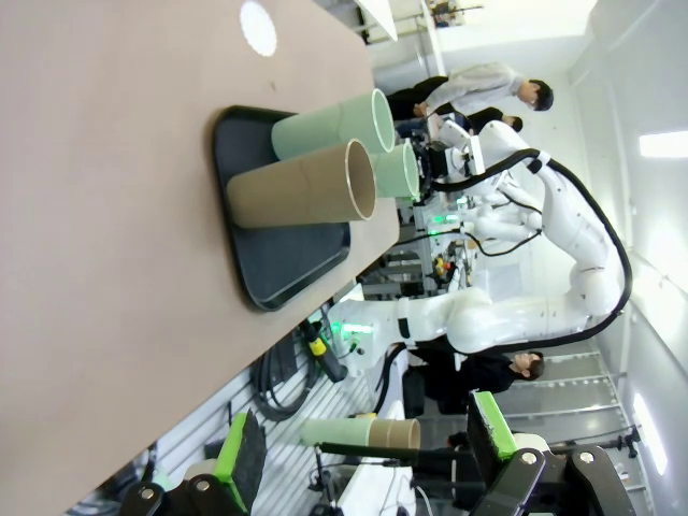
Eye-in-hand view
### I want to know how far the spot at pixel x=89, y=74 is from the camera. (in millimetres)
263 mm

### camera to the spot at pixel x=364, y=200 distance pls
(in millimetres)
434 mm

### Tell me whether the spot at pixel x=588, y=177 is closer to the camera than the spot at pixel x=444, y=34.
no

